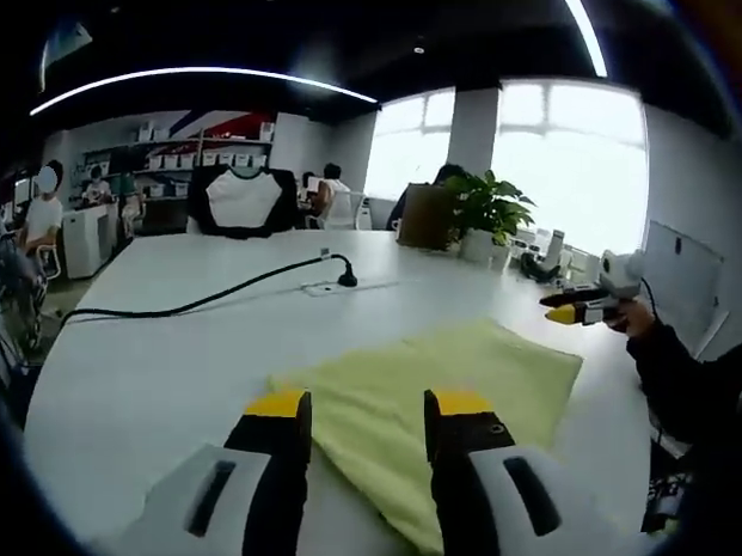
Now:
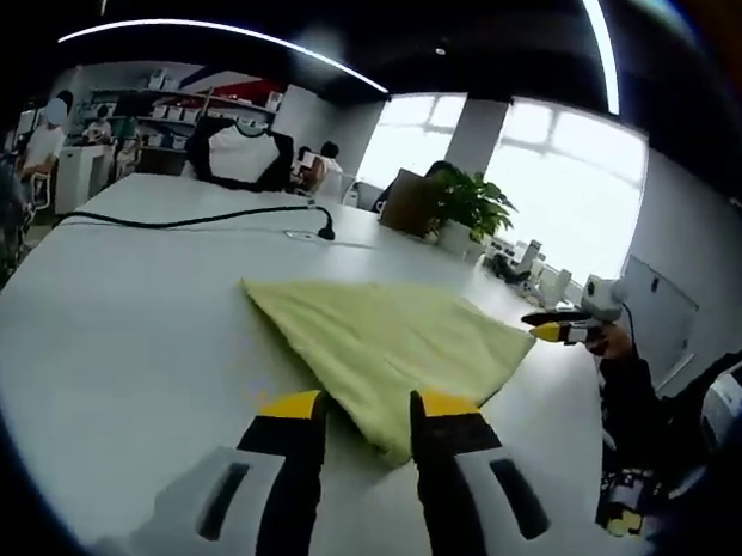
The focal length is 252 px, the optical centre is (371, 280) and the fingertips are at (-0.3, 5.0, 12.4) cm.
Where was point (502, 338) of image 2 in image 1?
[550, 371]
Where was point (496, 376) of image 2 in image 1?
[544, 418]
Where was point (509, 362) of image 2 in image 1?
[559, 398]
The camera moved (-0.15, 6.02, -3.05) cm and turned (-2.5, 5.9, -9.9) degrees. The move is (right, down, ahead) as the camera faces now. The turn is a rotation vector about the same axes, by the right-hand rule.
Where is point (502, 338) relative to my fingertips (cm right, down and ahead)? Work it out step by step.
Match in image 1: (550, 371)
Lens distortion: too large to triangulate
Depth by eye ≈ 30.7 cm
Right of the camera ≈ 18.2 cm
Down from the camera ≈ 8.1 cm
From the fingertips = (right, down, depth) - fingertips = (18.2, 8.1, 30.7) - (-0.3, 5.0, 12.4) = (18.5, 3.1, 18.3) cm
If I closed now, would that point be between the fingertips? no
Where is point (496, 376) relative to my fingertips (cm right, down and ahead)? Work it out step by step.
Match in image 1: (544, 418)
Lens distortion: too large to triangulate
Depth by eye ≈ 23.4 cm
Right of the camera ≈ 13.6 cm
Down from the camera ≈ 10.4 cm
From the fingertips = (right, down, depth) - fingertips = (13.6, 10.4, 23.4) - (-0.3, 5.0, 12.4) = (13.9, 5.4, 11.0) cm
If I closed now, would that point be between the fingertips? no
